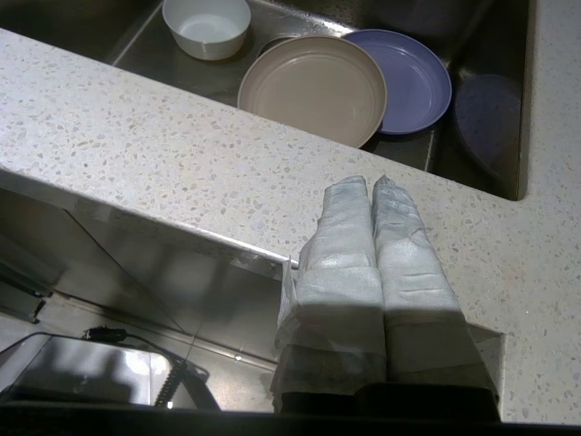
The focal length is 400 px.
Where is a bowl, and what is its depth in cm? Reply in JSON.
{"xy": [206, 17], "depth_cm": 60.7}
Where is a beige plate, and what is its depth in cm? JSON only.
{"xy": [312, 86], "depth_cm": 56.0}
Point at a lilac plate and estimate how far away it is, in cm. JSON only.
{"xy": [410, 65], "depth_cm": 63.4}
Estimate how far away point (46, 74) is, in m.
0.276
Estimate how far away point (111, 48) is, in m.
0.558
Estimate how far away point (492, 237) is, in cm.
28.8
